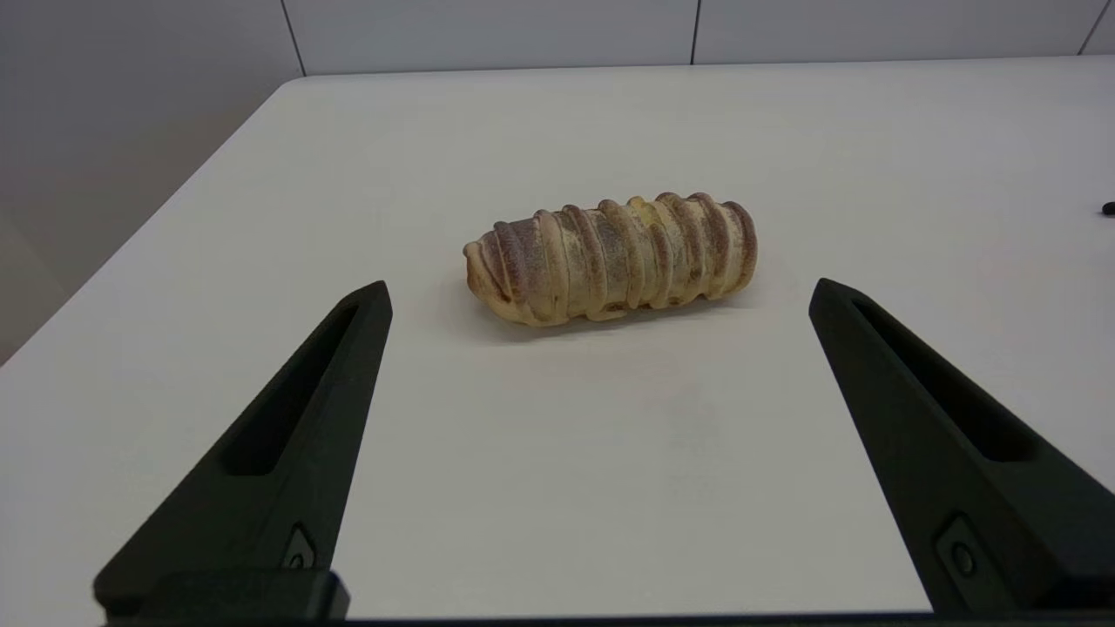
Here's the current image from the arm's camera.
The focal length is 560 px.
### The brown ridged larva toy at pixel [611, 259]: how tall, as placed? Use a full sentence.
As it sits, the brown ridged larva toy at pixel [611, 259] is 44 millimeters tall.

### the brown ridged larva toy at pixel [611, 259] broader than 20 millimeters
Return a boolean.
true

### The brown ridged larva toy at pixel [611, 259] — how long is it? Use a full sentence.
Taking its longest dimension, the brown ridged larva toy at pixel [611, 259] measures about 145 millimeters.

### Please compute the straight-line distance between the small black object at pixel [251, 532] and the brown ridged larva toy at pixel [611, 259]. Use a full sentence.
Taking depth into account, the small black object at pixel [251, 532] and the brown ridged larva toy at pixel [611, 259] are 216 millimeters apart.

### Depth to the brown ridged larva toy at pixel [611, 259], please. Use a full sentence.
The brown ridged larva toy at pixel [611, 259] has a depth from the camera of 266 millimeters.

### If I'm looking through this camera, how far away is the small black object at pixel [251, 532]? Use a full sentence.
Seen from the camera, the small black object at pixel [251, 532] lies at a depth of 65 millimeters.

